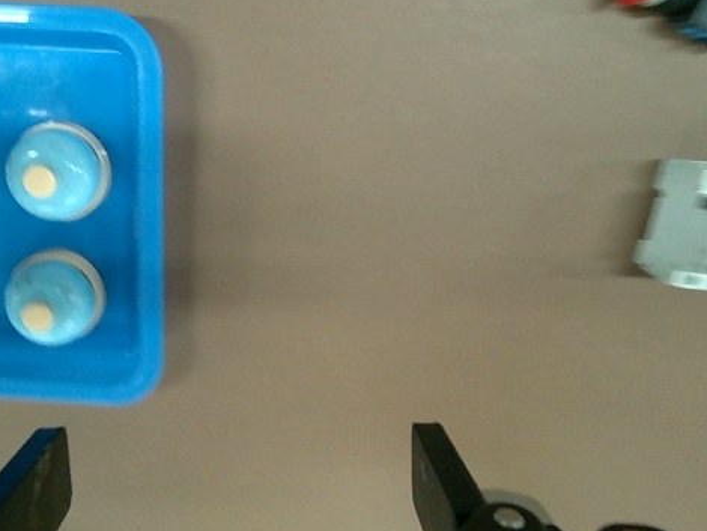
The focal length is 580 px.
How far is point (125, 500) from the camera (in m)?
0.46
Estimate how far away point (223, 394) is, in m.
0.43
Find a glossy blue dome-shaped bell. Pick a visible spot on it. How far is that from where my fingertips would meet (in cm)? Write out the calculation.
Where the fingertips would meet: at (240, 435), depth: about 16.4 cm
Glossy blue dome-shaped bell: at (59, 167), depth: about 35.1 cm
Forward = object depth - fingertip depth = 35.1 - 16.4 = 18.7 cm
Right of the fingertips: about -12.2 cm
Down from the fingertips: about -9.3 cm
Straight-line distance = sqrt(forward^2 + right^2 + down^2) = sqrt(18.7^2 + (-12.2)^2 + (-9.3)^2) = 24.2 cm
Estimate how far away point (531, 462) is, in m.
0.44
